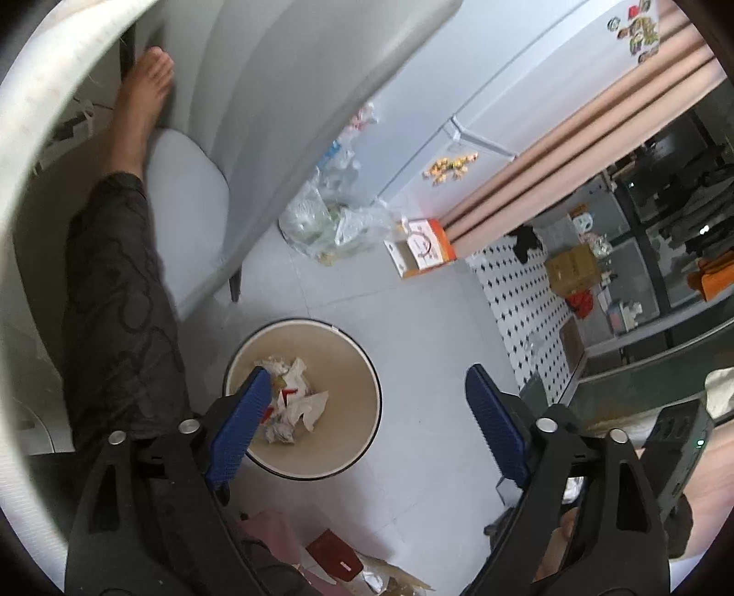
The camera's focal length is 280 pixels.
> So how far is the crumpled paper seen at column 298, row 404 from the bin seen at column 362, row 366?
A. 0.22 meters B. 0.12 meters
A. 0.22 meters
> Is the crumpled paper seen at column 298, row 404 out past 0.38 meters from the camera?
A. No B. Yes
B. Yes
> Distance of point column 352, row 523 from the lens?
A. 0.66 meters B. 0.18 meters C. 0.35 meters D. 0.10 meters
A. 0.66 meters
> How far is point column 166, row 402 from point column 398, row 334?
A. 1.46 meters B. 0.88 meters C. 2.42 meters D. 0.53 meters
B. 0.88 meters
